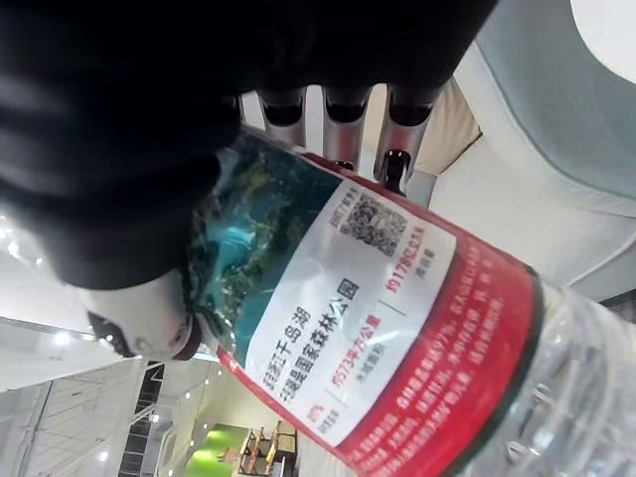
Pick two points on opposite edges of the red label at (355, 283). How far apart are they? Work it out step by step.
Actual size ≈ 6.2 cm
Endpoints: (283, 416), (402, 199)
Size in pixels = sqrt((402 - 283)^2 + (416 - 199)^2) = 247 px
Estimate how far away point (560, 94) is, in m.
0.427
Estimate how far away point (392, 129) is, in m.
0.125
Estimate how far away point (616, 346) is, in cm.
6.6
